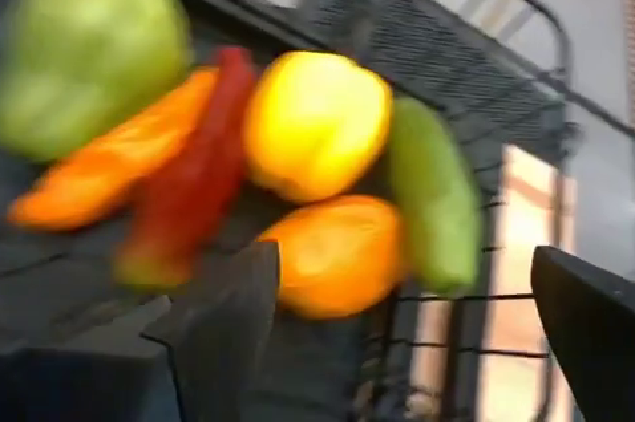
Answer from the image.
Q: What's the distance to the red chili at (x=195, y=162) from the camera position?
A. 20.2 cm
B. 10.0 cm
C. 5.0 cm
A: A
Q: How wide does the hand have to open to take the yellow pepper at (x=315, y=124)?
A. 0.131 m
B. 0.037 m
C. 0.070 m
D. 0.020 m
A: C
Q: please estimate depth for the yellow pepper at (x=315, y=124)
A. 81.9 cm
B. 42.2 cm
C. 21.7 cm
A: C
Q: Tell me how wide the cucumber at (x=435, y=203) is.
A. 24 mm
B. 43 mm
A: B
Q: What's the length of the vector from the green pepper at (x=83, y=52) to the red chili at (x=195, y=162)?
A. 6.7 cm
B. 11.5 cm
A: A
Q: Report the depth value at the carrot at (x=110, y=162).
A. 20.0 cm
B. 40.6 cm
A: A
